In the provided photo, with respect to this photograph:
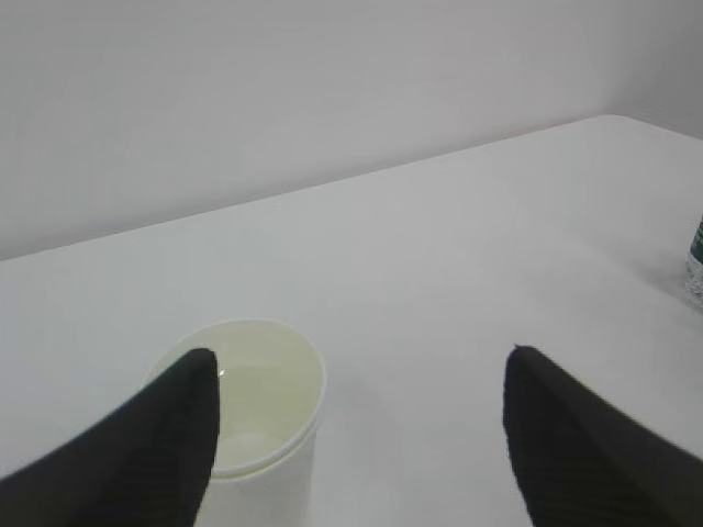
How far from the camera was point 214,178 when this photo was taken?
0.501 m

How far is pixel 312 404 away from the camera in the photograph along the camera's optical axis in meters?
0.213

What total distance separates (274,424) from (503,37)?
492 millimetres

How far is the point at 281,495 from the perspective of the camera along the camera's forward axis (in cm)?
19.9

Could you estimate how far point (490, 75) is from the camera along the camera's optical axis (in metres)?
0.609

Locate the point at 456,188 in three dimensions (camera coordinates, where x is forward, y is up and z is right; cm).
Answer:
(54.7, 5.8, 10.6)

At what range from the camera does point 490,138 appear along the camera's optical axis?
66.7 centimetres

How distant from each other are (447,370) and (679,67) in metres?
0.717

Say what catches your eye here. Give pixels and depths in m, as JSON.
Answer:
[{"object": "cup", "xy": [258, 401], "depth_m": 0.249}]

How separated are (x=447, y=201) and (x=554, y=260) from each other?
0.124 m

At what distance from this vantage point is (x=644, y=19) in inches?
27.47

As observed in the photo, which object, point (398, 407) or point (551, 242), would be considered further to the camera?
point (551, 242)

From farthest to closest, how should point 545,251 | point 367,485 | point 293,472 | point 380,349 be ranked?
point 545,251
point 380,349
point 367,485
point 293,472

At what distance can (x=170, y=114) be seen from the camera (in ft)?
1.470

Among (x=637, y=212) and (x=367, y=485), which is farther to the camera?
(x=637, y=212)

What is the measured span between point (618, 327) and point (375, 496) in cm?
20.9

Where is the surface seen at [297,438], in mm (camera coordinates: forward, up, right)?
(185, -66, -19)

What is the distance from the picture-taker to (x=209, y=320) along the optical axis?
365mm
